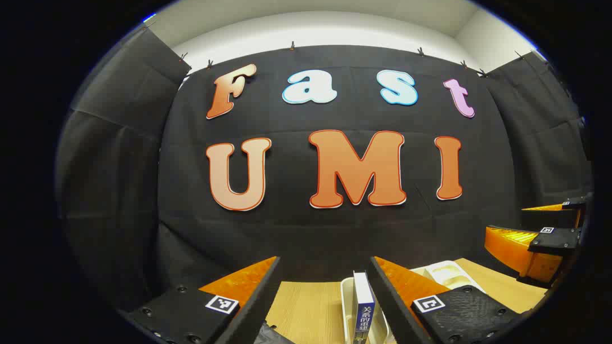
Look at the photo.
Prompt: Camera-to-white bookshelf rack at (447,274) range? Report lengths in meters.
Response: That's 0.31 m.

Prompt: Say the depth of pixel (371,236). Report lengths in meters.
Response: Its depth is about 0.64 m.

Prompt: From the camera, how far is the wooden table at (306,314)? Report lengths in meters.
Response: I'd say 0.42 m.

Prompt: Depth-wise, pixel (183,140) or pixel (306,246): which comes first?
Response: Pixel (306,246), I think.

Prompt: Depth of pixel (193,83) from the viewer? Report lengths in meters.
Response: Somewhere near 0.85 m.

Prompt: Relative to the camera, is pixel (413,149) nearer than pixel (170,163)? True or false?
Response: true

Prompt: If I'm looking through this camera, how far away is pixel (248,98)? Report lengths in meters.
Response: 0.77 m from the camera.

